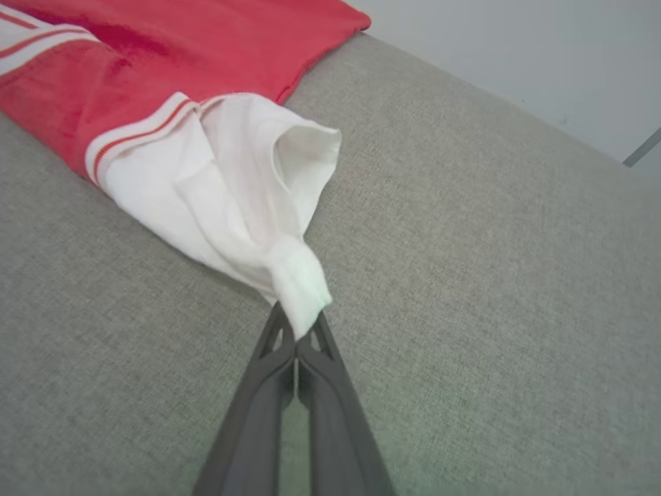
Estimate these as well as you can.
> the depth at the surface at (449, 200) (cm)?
21.5 cm from the camera.
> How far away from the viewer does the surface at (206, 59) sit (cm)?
Roughly 19.9 cm.
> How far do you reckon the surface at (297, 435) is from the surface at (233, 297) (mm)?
Approximately 58 mm.
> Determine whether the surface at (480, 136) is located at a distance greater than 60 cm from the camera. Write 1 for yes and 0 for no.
0
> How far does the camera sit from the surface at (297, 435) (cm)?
The camera is 12.2 cm from the surface at (297, 435).
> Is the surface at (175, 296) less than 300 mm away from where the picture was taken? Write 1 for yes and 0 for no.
1
